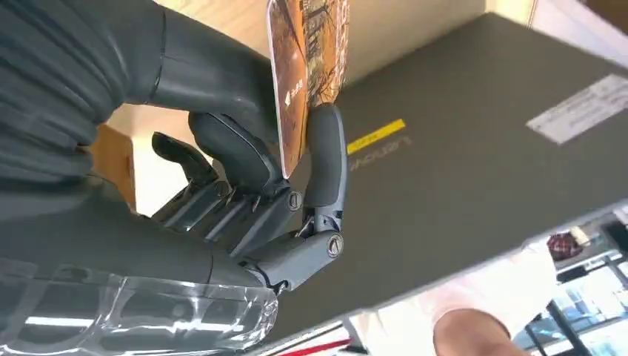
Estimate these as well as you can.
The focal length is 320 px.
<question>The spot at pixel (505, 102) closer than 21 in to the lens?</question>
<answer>Yes</answer>
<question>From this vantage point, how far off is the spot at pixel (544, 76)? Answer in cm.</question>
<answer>Close to 25.2 cm.</answer>
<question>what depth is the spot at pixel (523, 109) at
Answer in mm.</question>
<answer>It's 240 mm away.</answer>
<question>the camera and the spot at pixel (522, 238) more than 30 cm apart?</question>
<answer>No</answer>
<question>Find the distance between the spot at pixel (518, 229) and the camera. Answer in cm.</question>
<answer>18.2 cm, roughly.</answer>
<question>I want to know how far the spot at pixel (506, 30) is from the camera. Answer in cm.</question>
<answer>I'd say 31.3 cm.</answer>
